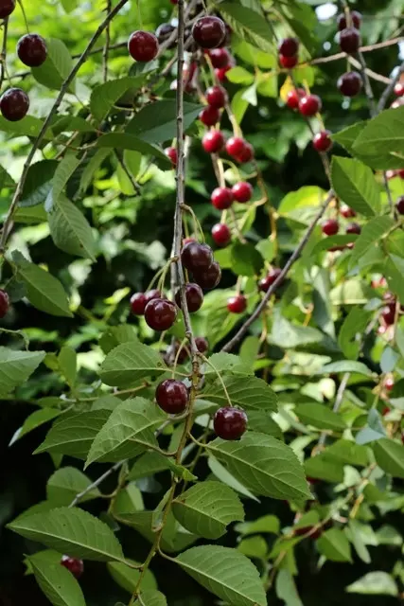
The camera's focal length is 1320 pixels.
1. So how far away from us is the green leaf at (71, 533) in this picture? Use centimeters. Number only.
76.2
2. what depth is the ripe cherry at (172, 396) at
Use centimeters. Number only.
74.2
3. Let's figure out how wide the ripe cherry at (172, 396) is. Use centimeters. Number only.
1.8
